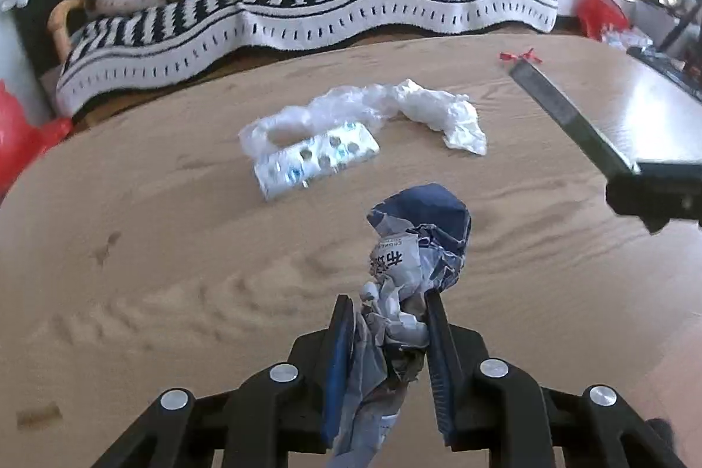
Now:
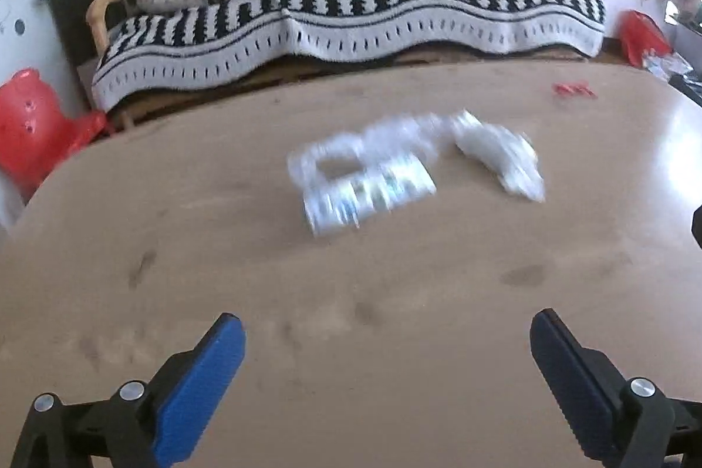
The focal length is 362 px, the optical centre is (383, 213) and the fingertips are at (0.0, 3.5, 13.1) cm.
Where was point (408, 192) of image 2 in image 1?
[353, 153]
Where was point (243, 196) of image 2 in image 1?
[199, 171]
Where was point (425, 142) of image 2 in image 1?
[369, 109]
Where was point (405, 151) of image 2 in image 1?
[350, 117]
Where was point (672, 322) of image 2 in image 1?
[624, 261]
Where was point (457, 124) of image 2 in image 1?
[400, 91]
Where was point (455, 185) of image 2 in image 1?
[399, 145]
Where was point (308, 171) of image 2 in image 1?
[259, 142]
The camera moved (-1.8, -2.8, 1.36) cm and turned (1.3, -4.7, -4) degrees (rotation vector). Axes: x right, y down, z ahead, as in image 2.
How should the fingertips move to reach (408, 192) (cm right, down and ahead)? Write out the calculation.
Match in image 1: (353, 153)
Lens distortion: small
Corrected for the turn = (353, 153) rotated by (-1.3, 4.7, 4) degrees = (387, 161)
Disparity in y = 161 - 192 = -31 px
Pixels from centre = 161 - 213 = -52 px
Depth = (focal length · move down - pixels from centre · move ahead) / disparity = (362 · (-2.8) - (-52) · 1.36) / (-31) = (-1013.6 - (-70.72)) / (-31) = -942.88 / (-31) = 30.4 cm
Right of the camera = (x - centre x) · depth / focal length = (408 - 383) · 30.4 / 362 = 2.1 cm
Down from the camera = (y - centre y) · depth / focal length = (192 - 213) · 30.4 / 362 = -1.8 cm
Offset = (right, down, depth) - fingertips = (2.1, -1.8, 30.4) - (0.0, 3.5, 13.1) = (2.1, -5.3, 17.3) cm
Between the fingers? no
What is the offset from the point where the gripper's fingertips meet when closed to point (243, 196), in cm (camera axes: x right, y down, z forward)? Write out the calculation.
Match in image 1: (199, 171)
Lens distortion: too large to triangulate
Depth by eye ≈ 32.4 cm
Right of the camera ≈ -13.2 cm
Down from the camera ≈ -1.6 cm
Offset = (right, down, depth) - fingertips = (-13.2, -1.6, 32.4) - (0.0, 3.5, 13.1) = (-13.2, -5.1, 19.3) cm
Between the fingers? no
